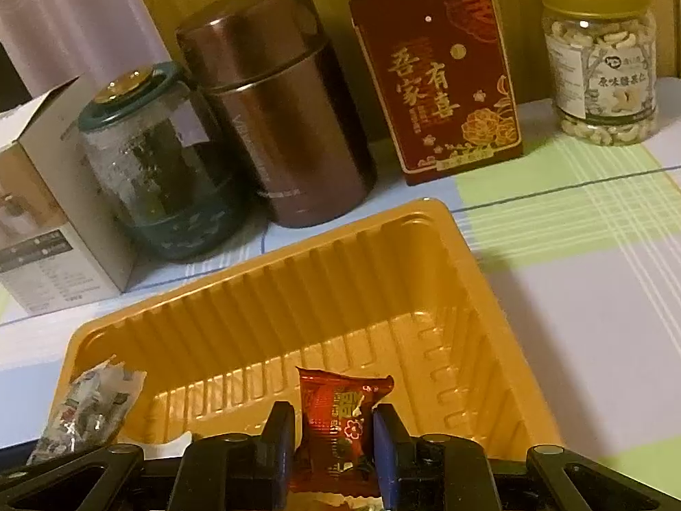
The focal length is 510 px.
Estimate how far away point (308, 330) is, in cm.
34.2
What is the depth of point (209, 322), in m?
0.336
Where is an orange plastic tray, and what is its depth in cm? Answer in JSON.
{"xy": [385, 293], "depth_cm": 33.0}
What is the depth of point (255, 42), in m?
0.340
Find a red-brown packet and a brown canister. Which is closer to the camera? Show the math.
Red-brown packet: pixel (335, 405), depth: about 14.4 cm
Brown canister: pixel (259, 51), depth: about 34.5 cm
Depths: 14.4 < 34.5
Closer to the camera: red-brown packet
